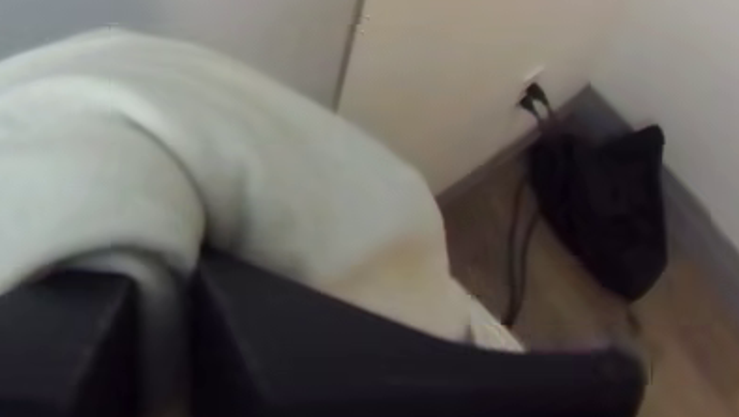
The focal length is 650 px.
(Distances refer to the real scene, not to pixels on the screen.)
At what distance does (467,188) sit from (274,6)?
112.4cm

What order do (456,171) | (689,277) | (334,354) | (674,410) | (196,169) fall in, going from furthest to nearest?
(689,277)
(674,410)
(456,171)
(196,169)
(334,354)

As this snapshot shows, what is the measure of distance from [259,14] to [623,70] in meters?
1.258

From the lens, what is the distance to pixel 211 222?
0.324ft

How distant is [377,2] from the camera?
0.607 metres

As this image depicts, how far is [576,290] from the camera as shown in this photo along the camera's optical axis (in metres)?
1.526

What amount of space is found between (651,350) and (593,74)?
2.286 ft

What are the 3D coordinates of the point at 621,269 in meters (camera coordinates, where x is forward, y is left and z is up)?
(1.484, -0.621, -0.164)

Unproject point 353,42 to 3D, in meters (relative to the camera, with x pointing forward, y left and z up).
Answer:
(0.631, 0.013, 0.164)

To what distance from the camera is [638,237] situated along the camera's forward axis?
1.474 metres

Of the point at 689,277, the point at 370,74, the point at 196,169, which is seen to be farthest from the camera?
the point at 689,277

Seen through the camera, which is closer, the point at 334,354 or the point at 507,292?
the point at 334,354

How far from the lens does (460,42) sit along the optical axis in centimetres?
81.8

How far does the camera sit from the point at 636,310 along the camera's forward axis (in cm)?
153.5

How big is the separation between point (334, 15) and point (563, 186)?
111.6 centimetres

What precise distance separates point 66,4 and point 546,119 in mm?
1304

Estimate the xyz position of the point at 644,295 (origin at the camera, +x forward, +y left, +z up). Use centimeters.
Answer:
(155.9, -72.4, -24.4)

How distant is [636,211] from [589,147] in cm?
19.7

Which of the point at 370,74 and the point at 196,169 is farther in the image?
the point at 370,74

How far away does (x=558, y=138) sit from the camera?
5.086 ft

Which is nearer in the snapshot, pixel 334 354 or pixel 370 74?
pixel 334 354

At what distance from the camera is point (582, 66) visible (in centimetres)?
141.4

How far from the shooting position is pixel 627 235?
147.4 centimetres
